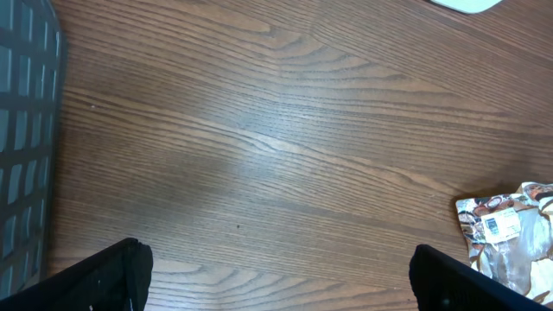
The forward distance from the fingertips along the approach axis to the white printed label is 23 cm.
With the gripper as reference, the white printed label sits to the right.
